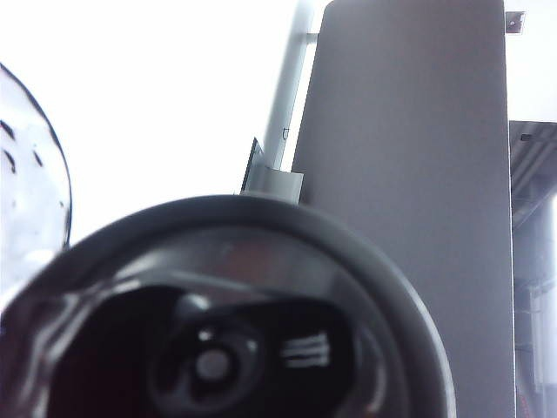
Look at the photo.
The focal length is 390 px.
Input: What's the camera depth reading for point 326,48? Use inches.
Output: 27.4 inches or so.
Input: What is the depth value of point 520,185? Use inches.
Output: 152.4 inches or so.
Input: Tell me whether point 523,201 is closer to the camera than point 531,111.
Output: No.
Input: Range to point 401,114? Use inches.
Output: About 24.1 inches.
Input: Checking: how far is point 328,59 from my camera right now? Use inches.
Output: Close to 27.0 inches.
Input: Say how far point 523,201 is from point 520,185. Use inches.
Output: About 7.6 inches.
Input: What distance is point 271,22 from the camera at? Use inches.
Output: Estimated at 21.6 inches.
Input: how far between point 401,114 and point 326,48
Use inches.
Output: They're about 7.5 inches apart.
